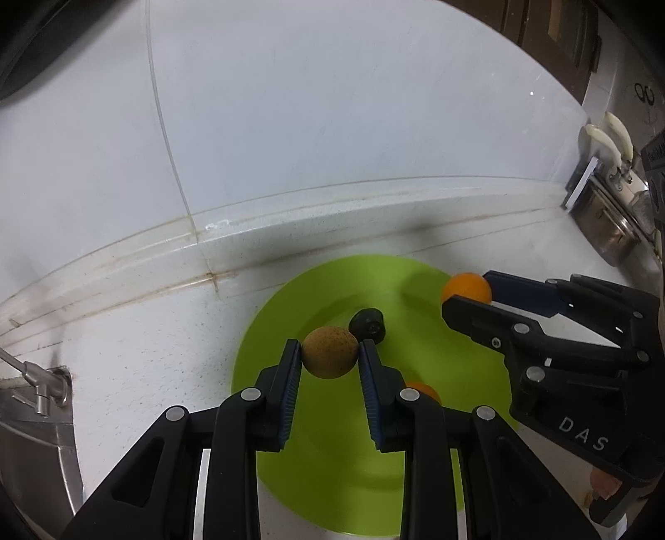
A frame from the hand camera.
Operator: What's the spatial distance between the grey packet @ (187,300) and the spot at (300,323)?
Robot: I can't answer that: there isn't a grey packet in the photo.
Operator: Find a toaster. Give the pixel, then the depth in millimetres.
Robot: There isn't a toaster in this view.
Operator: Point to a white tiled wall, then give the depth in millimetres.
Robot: (332,145), 178 mm
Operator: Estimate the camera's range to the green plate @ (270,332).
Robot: The camera is 173 mm from the green plate @ (270,332).
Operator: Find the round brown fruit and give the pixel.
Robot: (330,351)
